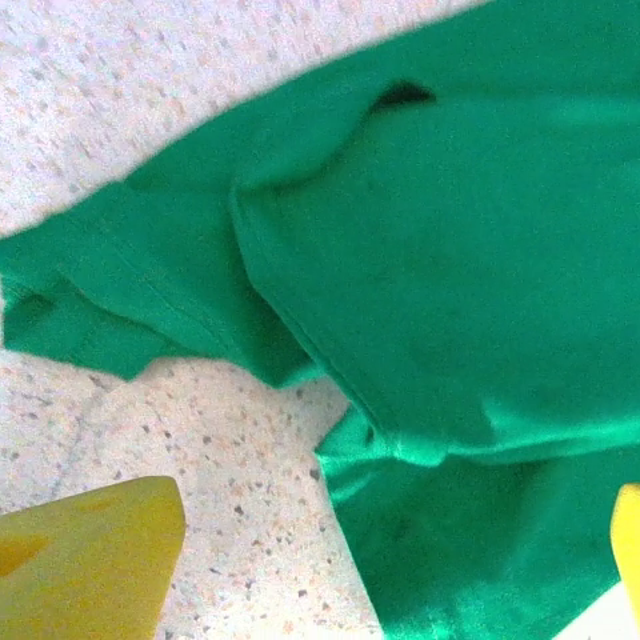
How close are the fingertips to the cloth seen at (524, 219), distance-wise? 11.6 centimeters
